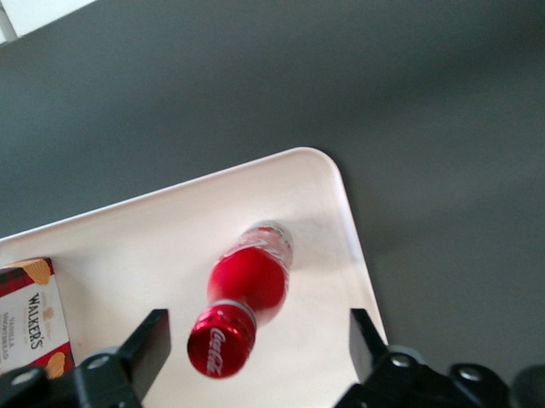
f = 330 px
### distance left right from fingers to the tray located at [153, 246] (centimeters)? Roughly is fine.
left 11 centimetres

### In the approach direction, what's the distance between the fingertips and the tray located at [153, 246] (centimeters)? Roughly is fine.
17 centimetres

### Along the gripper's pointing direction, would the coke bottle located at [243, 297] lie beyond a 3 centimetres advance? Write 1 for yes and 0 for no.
0

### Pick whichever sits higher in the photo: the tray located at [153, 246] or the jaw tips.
the tray located at [153, 246]

